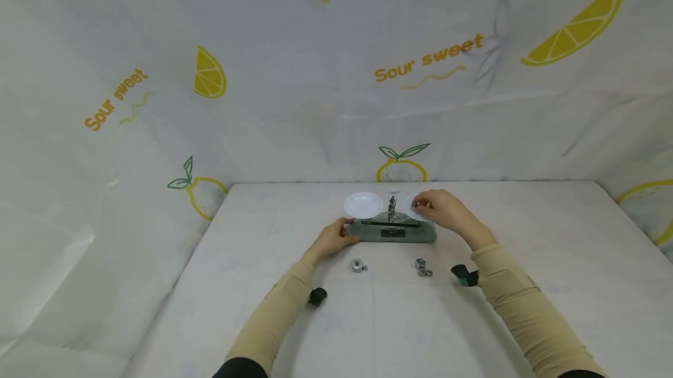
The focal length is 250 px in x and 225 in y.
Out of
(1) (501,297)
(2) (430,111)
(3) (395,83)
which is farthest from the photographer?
(2) (430,111)

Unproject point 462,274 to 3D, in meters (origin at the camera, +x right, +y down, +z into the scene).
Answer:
(0.231, 0.163, 0.426)

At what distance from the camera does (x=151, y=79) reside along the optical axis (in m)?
0.499

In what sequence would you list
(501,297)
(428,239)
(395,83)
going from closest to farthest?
(501,297) < (395,83) < (428,239)

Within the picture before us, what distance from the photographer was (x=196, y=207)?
2.185 feet

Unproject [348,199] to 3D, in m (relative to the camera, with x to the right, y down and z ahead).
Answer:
(0.042, 0.026, 0.545)

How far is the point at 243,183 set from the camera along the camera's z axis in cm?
79.1

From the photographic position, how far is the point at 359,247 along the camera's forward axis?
22.30 inches

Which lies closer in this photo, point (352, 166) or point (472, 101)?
point (472, 101)

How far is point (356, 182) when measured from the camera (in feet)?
2.388

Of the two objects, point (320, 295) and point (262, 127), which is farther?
point (262, 127)

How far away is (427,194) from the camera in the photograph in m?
0.467

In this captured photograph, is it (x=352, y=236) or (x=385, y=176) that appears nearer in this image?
(x=352, y=236)

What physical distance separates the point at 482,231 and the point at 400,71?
327 mm

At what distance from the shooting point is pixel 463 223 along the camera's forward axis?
0.409 m

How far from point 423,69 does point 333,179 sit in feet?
1.290

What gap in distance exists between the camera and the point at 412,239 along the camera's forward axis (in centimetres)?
54.9

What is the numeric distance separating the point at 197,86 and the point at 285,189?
1.221 ft

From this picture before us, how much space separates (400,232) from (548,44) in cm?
44.1

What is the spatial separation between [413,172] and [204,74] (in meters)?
0.533

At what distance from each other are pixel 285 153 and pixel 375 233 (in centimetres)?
32.0

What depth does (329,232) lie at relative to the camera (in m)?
0.527

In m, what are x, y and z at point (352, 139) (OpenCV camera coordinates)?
(0.052, -0.128, 0.572)
